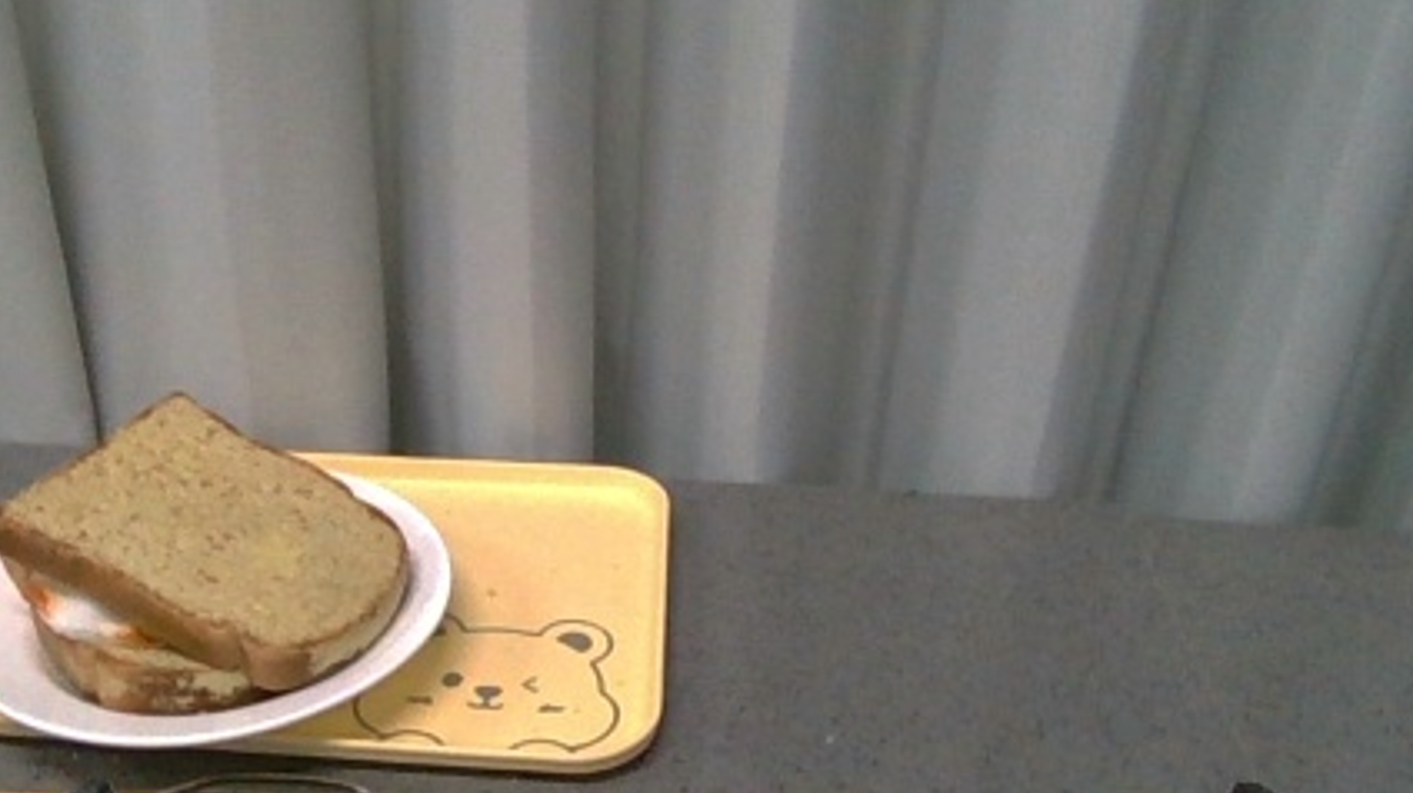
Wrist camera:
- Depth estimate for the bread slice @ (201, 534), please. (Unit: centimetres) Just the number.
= 52.0
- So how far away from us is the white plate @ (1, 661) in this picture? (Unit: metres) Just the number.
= 0.526
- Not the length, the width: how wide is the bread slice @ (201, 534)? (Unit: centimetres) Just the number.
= 14.1
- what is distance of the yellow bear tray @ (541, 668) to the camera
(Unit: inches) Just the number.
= 22.1
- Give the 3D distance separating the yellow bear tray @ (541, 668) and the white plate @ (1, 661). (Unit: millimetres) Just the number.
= 218
